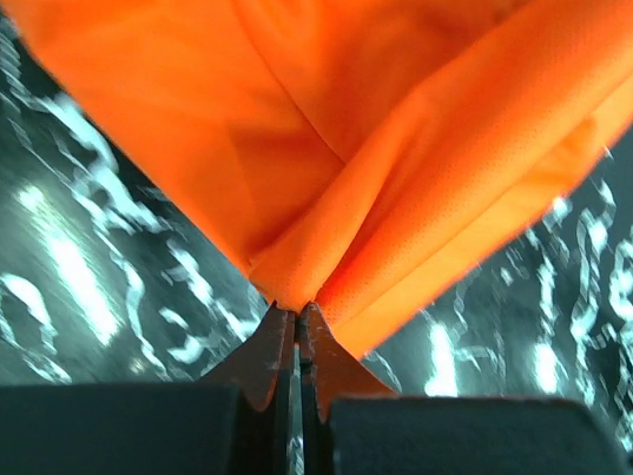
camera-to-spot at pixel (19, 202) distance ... 18 cm
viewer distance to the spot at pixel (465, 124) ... 15 cm
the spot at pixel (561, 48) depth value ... 15 cm
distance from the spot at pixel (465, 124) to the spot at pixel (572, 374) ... 31 cm
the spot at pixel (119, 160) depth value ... 19 cm
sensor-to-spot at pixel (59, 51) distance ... 17 cm
